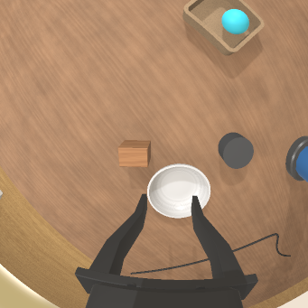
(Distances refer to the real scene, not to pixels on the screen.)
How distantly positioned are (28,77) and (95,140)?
0.191 meters

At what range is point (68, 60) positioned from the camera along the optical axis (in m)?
0.240

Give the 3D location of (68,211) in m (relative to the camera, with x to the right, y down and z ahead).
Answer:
(-0.197, 0.128, 0.350)

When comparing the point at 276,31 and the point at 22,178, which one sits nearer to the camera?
the point at 276,31

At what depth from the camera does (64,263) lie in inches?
63.65

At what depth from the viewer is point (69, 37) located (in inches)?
8.87

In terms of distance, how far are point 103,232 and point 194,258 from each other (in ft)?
0.757

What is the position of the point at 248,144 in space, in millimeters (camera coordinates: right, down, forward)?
(139, -15, 231)

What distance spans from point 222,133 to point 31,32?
1.311ft

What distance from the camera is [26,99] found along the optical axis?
0.267m

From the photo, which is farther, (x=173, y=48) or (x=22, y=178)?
(x=22, y=178)

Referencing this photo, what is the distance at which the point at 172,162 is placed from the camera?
28.6 centimetres

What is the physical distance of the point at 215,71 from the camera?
230mm

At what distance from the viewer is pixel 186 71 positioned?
9.23 inches

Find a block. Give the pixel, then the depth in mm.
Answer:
(134, 153), 242 mm

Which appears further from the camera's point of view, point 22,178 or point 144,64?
point 22,178

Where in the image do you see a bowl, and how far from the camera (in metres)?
(177,190), 0.299 metres

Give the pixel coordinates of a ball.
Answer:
(235, 22)

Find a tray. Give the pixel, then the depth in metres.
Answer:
(213, 17), 0.196 metres

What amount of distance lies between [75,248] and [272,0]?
203.7 centimetres

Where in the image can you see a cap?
(236, 150)

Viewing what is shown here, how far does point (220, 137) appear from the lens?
264 millimetres
